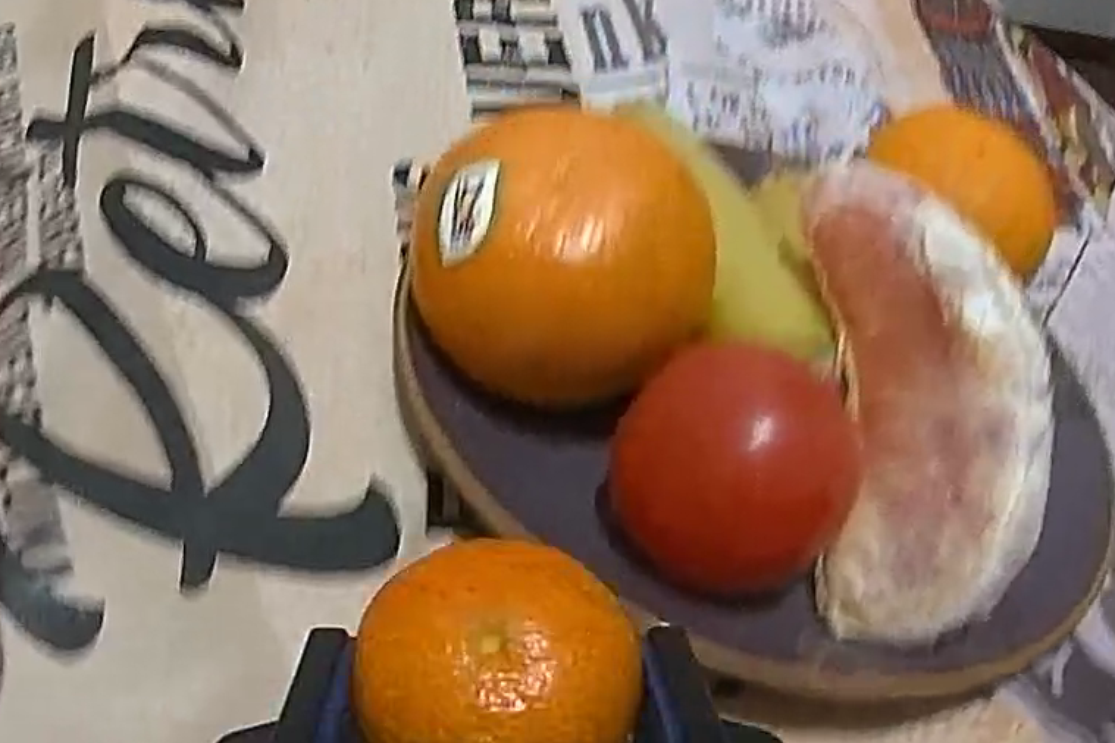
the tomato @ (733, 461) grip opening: 4.6 cm
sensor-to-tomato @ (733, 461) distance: 15.5 cm
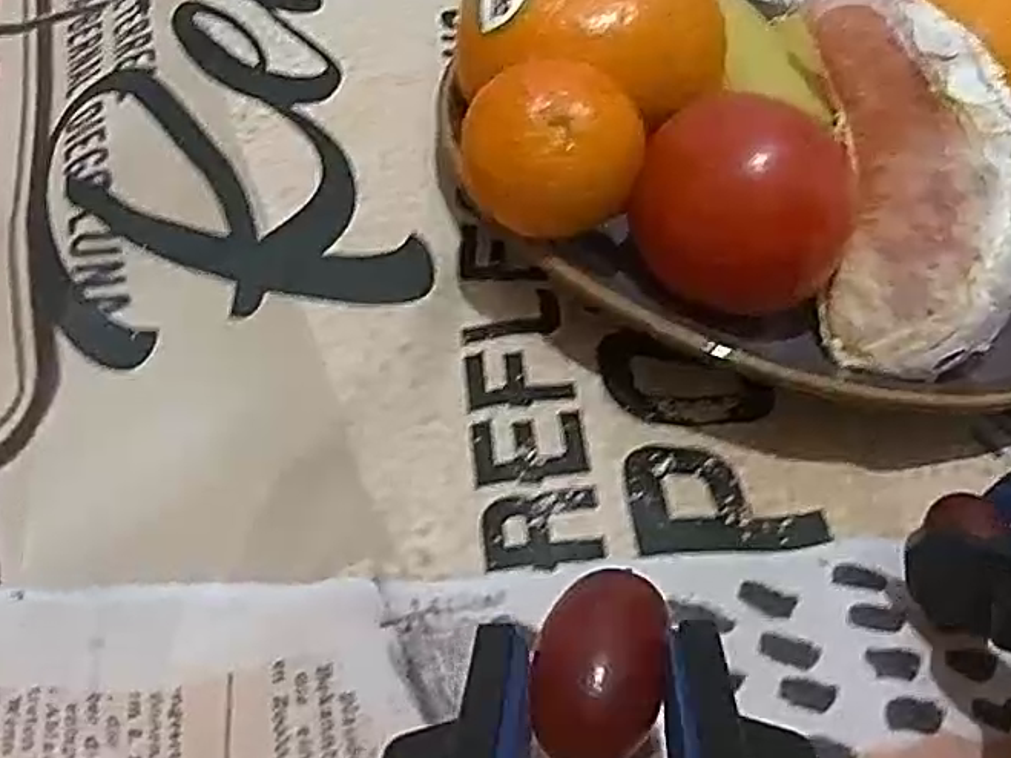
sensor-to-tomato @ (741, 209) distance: 18.2 cm
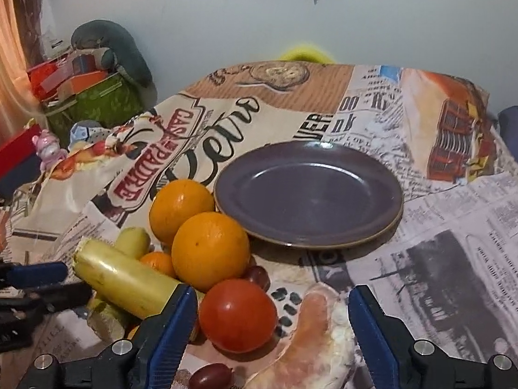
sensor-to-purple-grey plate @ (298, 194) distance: 30.0 cm
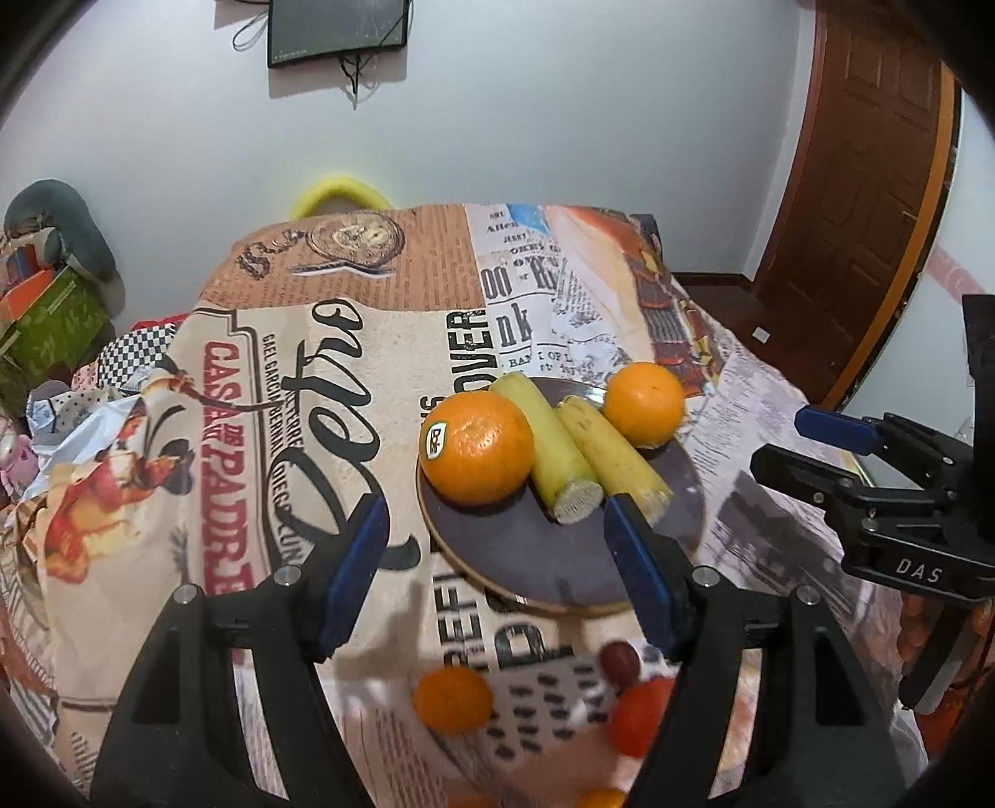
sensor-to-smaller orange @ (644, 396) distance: 25.1 cm
